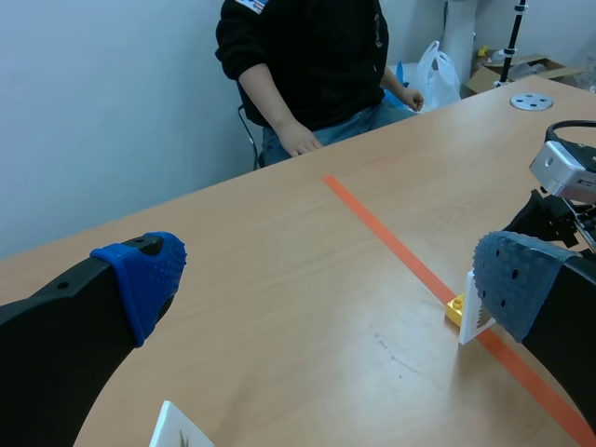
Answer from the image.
Out of the spot at [53, 133] and the spot at [420, 83], closest to the camera is the spot at [53, 133].
Between the spot at [478, 222] and the spot at [281, 148], the one lying at greater depth is the spot at [281, 148].
In the real scene, the spot at [281, 148] and the spot at [541, 85] are separated by 625 mm, point to point.
In this photo, of the spot at [541, 85] and the spot at [341, 136], the one closer to the camera is the spot at [541, 85].
Between the spot at [20, 45] and the spot at [478, 222], the distance is 893 mm.
